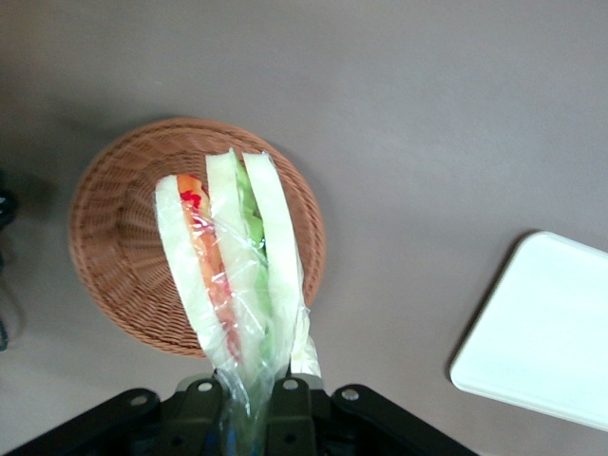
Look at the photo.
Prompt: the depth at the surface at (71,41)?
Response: about 405 mm

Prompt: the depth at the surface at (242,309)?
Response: about 131 mm

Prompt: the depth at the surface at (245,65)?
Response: about 419 mm

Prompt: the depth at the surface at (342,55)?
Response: about 421 mm

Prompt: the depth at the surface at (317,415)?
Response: about 107 mm

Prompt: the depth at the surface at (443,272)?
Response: about 510 mm

